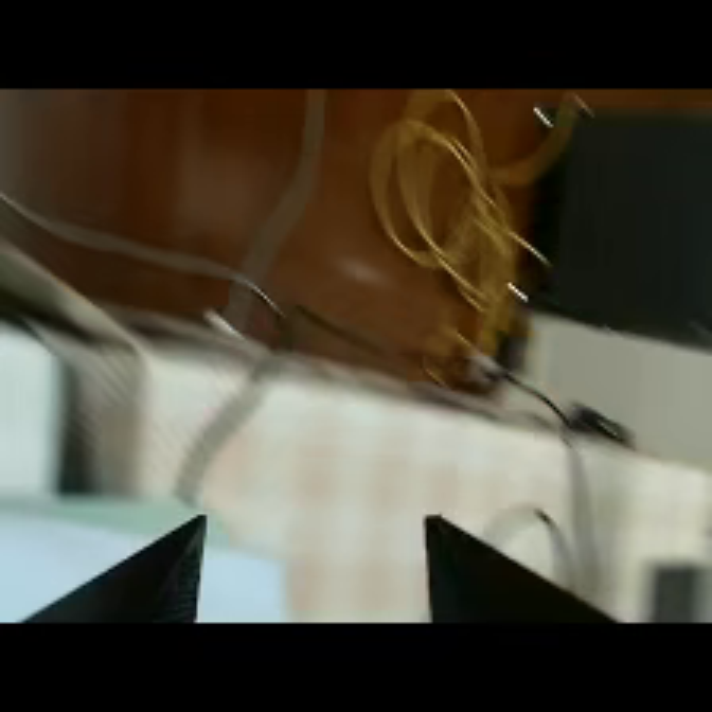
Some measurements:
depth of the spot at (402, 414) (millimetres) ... 549
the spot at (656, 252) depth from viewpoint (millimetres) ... 741
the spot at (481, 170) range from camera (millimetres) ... 812
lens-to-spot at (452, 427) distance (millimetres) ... 595
